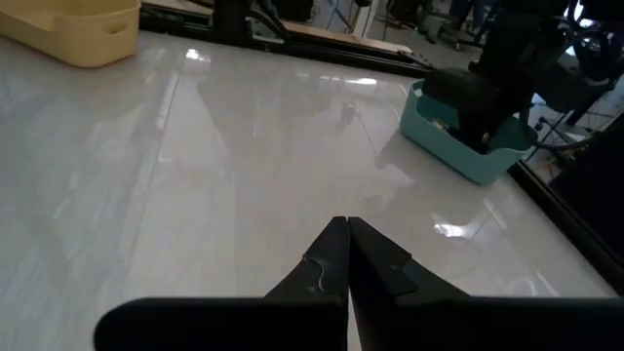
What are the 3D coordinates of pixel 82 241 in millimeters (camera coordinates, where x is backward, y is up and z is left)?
(-207, -42, 154)

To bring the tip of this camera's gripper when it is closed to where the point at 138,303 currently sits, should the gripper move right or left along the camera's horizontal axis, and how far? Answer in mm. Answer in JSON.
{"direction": "left", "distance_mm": 30}

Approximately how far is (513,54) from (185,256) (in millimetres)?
348

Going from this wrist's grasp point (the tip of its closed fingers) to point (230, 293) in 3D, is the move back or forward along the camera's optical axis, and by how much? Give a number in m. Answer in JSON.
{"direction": "forward", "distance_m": 0.097}

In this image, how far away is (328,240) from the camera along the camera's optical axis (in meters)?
0.086

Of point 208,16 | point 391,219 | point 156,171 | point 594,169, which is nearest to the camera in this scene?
point 156,171

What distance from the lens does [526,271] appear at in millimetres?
288

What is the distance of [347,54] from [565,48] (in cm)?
33.4

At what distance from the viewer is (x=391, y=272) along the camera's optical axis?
0.067m

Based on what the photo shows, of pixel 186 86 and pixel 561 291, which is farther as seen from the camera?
pixel 186 86

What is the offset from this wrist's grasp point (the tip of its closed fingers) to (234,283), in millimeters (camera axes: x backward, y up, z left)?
(-104, -53, 65)

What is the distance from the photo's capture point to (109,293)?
188 mm

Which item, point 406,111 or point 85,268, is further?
point 406,111

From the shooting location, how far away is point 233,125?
0.345 meters

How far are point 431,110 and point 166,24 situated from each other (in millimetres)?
410

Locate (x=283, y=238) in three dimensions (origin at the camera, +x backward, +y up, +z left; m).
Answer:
(-0.250, -0.048, 0.025)

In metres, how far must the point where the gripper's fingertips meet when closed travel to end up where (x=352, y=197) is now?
0.198

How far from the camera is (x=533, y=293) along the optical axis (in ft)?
0.885

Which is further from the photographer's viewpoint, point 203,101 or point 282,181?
point 203,101

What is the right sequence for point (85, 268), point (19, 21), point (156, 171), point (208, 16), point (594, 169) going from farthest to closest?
point (594, 169) > point (208, 16) > point (19, 21) > point (156, 171) > point (85, 268)

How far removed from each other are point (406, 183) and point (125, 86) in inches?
12.89

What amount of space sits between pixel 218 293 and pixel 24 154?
19.6 centimetres

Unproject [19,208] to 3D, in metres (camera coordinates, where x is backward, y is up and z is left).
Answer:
(-0.214, -0.021, 0.202)

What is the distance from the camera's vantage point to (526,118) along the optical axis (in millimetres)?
364

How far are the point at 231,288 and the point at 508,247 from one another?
0.263m

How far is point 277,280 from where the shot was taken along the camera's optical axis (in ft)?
0.727

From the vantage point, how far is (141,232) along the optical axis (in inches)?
8.78
